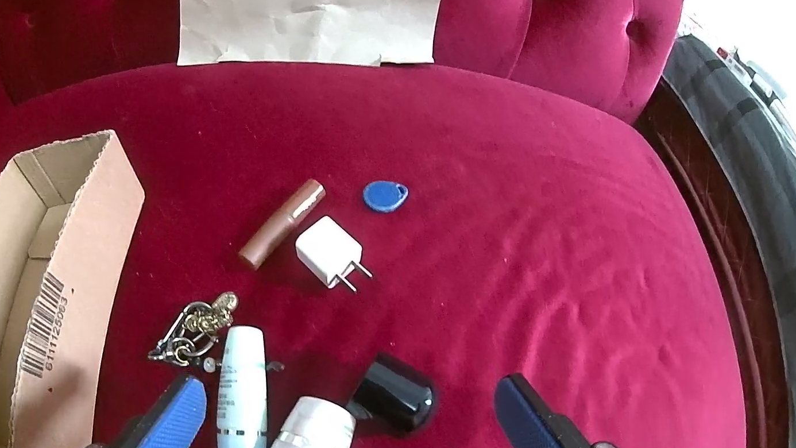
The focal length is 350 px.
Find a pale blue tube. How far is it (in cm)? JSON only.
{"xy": [240, 410], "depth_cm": 16.0}
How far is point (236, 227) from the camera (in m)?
0.23
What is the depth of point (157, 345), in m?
0.19
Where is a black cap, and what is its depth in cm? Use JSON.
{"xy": [395, 390], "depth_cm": 16.3}
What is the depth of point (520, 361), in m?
0.21
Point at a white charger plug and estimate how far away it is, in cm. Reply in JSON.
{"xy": [331, 253], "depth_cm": 20.5}
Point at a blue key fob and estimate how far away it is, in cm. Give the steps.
Location: (385, 196)
Opposite edges: (362, 194), (405, 199)
Size in pixels = √((405 - 362)² + (199 - 194)²) = 43 px
True size ≈ 3.1 cm
Distance from the camera = focal length × true size / size in pixels = 350 × 3.1 / 43 = 25.2 cm
